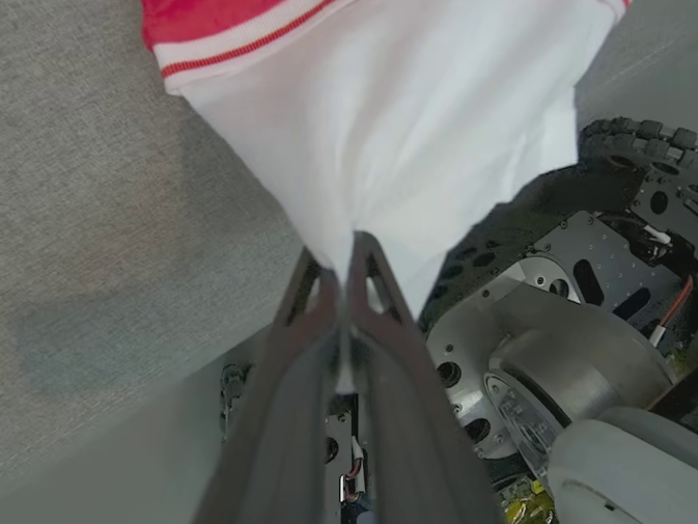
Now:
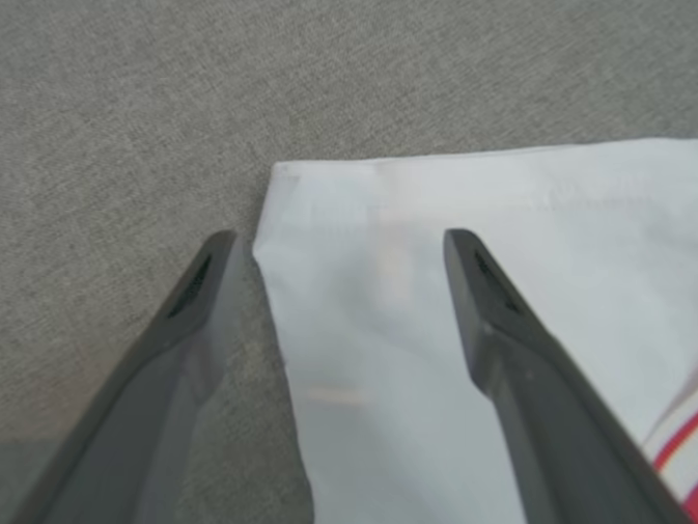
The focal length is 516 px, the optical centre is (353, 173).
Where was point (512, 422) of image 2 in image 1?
on the gripper
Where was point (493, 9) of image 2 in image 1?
out of view
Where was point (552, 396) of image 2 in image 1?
on the gripper
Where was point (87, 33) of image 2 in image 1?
out of view
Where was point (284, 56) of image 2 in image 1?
out of view
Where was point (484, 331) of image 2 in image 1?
on the gripper
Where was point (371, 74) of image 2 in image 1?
out of view
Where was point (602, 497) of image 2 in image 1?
on the gripper
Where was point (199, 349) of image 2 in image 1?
on the gripper
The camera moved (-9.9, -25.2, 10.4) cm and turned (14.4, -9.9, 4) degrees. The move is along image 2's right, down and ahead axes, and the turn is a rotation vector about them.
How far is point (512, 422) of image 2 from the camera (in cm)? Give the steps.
In image 1: it moves with the camera, so can't triangulate
Estimated depth ≈ 6.9 cm
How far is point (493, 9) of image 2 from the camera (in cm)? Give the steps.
In image 1: out of view, so can't triangulate
Estimated depth ≈ 16.1 cm
